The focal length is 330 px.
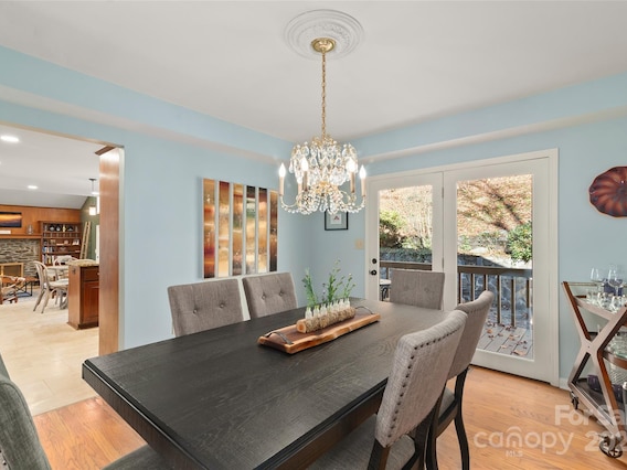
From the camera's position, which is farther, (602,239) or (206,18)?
(602,239)

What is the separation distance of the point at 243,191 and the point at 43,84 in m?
1.95

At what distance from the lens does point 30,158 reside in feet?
15.5

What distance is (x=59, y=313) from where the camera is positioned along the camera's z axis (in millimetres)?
5649

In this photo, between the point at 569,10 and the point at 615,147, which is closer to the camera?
the point at 569,10

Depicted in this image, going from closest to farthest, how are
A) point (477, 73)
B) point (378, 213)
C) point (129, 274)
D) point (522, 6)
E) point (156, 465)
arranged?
point (156, 465) < point (522, 6) < point (477, 73) < point (129, 274) < point (378, 213)

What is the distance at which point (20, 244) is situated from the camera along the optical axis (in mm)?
8971

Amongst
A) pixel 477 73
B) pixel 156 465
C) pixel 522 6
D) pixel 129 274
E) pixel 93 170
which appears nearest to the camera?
pixel 156 465

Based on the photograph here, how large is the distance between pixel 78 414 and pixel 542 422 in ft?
11.1

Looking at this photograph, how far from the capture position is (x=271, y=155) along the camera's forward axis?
3.79 metres

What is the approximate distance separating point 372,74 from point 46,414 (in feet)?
11.4

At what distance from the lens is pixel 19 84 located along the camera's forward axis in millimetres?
2103

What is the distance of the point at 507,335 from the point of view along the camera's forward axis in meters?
3.20

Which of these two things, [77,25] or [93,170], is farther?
[93,170]

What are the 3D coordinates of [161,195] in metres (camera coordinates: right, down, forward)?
(-1.44, -0.37, 3.10)

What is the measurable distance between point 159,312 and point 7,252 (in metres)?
8.77

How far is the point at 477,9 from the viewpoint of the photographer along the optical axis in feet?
5.59

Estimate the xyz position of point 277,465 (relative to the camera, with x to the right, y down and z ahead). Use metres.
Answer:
(-0.09, 0.58, 0.82)

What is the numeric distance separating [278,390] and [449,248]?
272 centimetres

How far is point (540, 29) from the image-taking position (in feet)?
6.12

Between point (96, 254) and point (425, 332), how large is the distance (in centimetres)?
977

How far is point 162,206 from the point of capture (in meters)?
3.11

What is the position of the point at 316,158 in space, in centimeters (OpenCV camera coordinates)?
(2, -50, 212)
